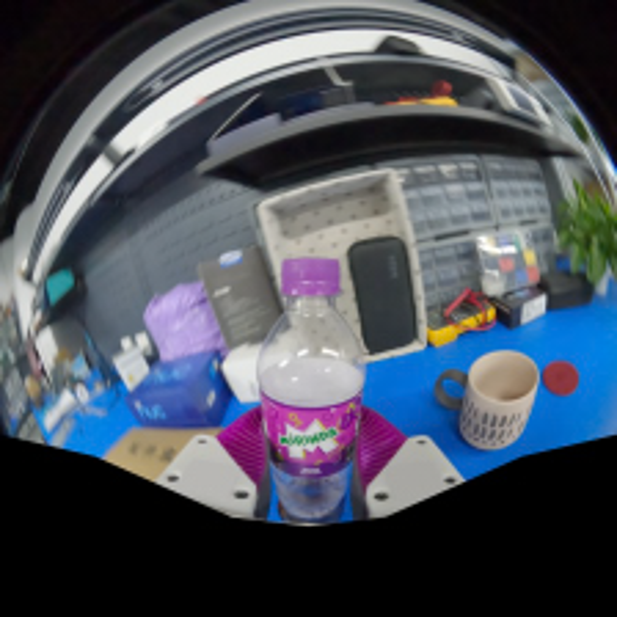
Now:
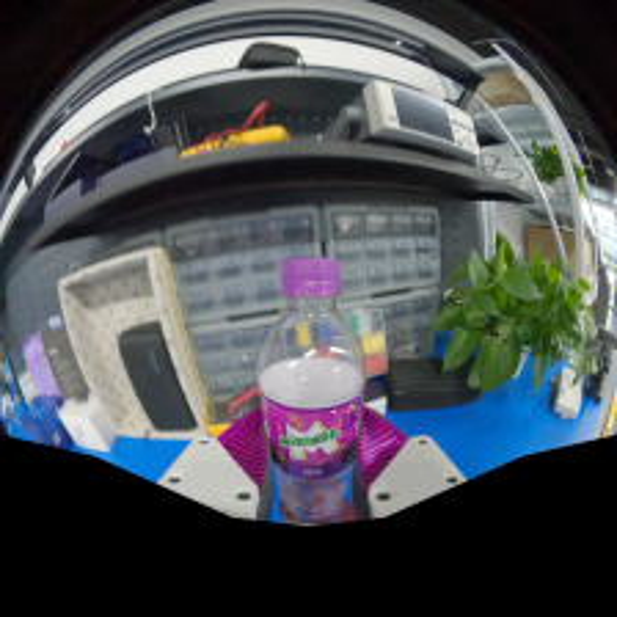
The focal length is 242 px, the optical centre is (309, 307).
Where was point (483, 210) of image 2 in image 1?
[557, 164]
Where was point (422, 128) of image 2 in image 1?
[525, 108]
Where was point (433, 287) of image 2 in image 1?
[548, 221]
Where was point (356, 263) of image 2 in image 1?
[506, 198]
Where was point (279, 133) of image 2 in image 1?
[449, 101]
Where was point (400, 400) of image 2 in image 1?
[554, 298]
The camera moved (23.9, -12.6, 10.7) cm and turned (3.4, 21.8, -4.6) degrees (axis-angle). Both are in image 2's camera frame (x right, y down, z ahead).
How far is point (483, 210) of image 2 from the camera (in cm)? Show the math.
In image 1: (557, 164)
Lens distortion: too large to triangulate
Depth ≈ 65.8 cm
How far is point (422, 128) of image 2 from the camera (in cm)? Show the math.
In image 1: (525, 108)
Lens distortion: too large to triangulate
Depth ≈ 22.4 cm
